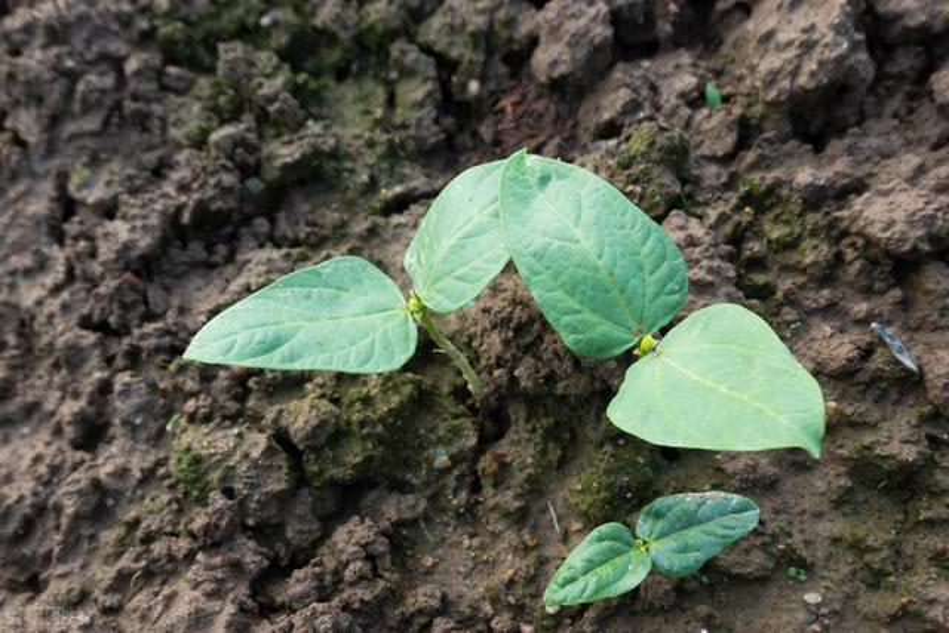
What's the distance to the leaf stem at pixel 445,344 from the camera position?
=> About 30.7 cm
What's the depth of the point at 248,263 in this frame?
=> About 36.8 cm
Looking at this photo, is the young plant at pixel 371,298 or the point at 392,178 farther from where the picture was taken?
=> The point at 392,178
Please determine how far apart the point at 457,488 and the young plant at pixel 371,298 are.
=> About 7.0 cm
